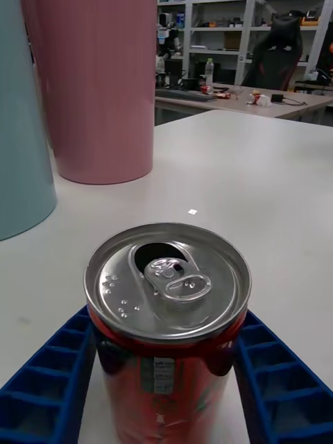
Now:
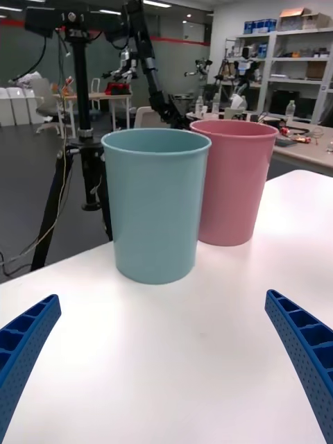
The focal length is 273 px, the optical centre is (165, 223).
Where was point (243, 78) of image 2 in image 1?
[164, 48]
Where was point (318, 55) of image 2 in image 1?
[233, 25]
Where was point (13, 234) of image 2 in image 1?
out of view
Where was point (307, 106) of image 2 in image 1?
[228, 77]
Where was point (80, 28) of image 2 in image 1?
out of view
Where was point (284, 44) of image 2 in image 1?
[200, 13]
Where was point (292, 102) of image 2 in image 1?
[210, 60]
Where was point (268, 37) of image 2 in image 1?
[184, 5]
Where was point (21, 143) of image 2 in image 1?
out of view
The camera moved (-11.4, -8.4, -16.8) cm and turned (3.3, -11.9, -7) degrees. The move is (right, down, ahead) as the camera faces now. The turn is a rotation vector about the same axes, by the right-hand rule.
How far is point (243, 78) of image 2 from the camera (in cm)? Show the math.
Match in image 1: (164, 48)
Lens distortion: small
Corrected for the turn = (164, 48) rotated by (-3.3, 11.9, 7) degrees = (241, 69)
Parallax in y = 69 - 78 = -9 px, too small to triangulate
Depth ~ 541.7 cm
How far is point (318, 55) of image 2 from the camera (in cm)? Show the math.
Match in image 1: (233, 25)
Lens distortion: small
Corrected for the turn = (233, 25) rotated by (-3.3, 11.9, 7) degrees = (318, 46)
Parallax in y = 46 - 55 = -9 px, too small to triangulate
Depth ~ 582.5 cm
